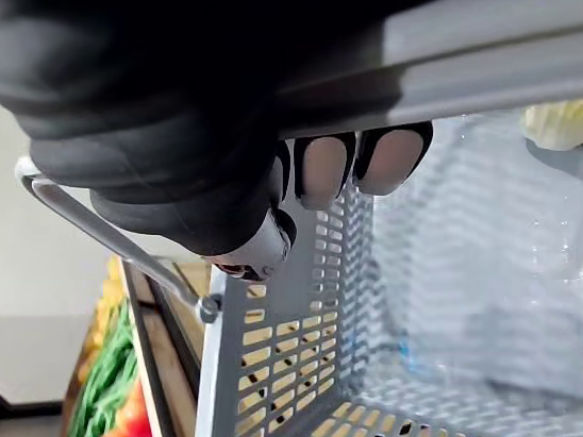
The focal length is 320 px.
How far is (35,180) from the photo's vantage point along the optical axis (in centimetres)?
9.6

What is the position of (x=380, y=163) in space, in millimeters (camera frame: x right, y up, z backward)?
(25, 16, -95)

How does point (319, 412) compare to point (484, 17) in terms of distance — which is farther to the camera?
point (319, 412)

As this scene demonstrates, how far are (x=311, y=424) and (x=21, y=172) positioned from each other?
282 mm

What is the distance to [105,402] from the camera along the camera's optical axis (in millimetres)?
573

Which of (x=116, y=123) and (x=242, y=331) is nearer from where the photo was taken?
(x=116, y=123)

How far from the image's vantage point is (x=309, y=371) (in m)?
0.292

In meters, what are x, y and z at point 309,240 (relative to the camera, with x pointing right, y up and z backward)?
(0.015, -0.020, -0.287)

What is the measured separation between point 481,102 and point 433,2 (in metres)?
0.020

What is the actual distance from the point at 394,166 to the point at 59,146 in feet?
0.265

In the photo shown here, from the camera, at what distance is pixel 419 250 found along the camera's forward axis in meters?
0.314

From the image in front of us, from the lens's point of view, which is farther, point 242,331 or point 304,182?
point 242,331

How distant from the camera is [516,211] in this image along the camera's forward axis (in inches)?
10.84

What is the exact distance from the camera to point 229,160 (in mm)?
60

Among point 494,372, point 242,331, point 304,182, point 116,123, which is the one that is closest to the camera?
point 116,123

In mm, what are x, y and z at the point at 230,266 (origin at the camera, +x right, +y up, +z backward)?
(-19, -15, -99)

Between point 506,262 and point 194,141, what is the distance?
0.298 meters

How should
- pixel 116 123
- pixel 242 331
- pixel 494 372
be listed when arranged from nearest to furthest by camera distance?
pixel 116 123, pixel 242 331, pixel 494 372

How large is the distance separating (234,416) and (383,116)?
0.683 feet

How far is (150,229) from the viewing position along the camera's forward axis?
0.069 meters

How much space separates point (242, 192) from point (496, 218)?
28.0 cm

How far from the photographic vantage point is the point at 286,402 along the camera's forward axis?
0.268m

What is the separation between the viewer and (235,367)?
197mm
